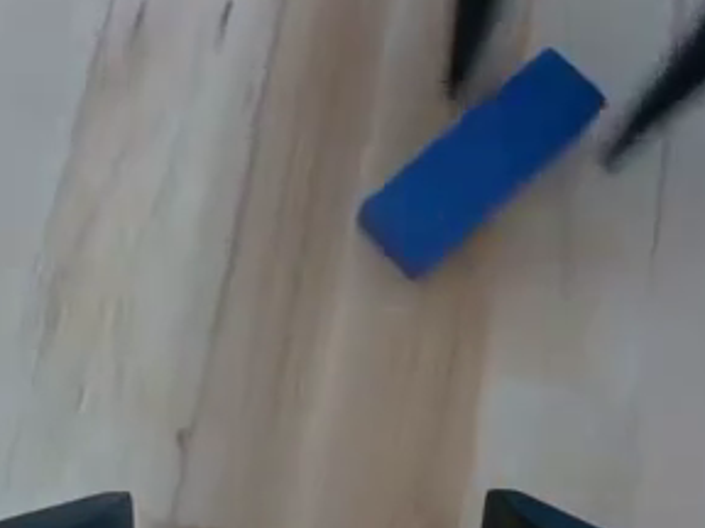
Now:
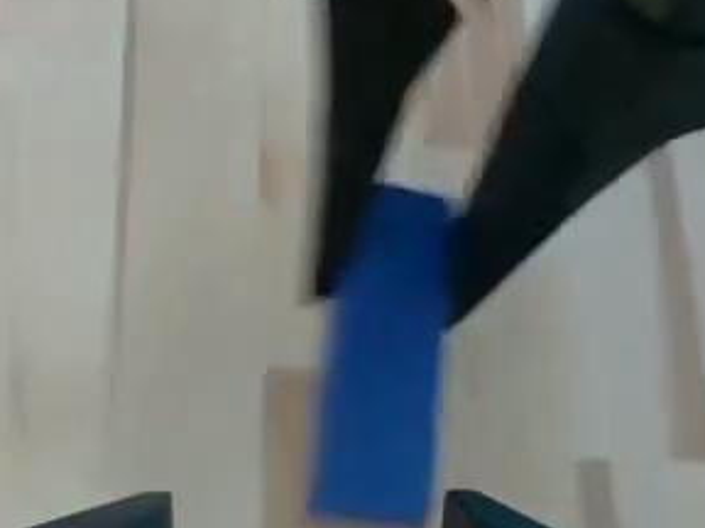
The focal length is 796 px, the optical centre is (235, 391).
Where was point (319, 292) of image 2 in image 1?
moved
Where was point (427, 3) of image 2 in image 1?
moved
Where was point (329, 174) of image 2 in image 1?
moved
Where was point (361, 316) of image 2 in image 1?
moved
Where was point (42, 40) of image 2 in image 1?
out of view
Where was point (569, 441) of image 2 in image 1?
out of view
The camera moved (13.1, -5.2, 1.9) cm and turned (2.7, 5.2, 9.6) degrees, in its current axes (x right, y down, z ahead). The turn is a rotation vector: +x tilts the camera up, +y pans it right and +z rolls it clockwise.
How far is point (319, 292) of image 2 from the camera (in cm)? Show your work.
Same point in image 1: it moved, so can't triangulate
Estimated depth ≈ 19.1 cm
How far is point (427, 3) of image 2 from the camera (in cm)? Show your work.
Same point in image 1: it moved, so can't triangulate
Estimated depth ≈ 13.8 cm
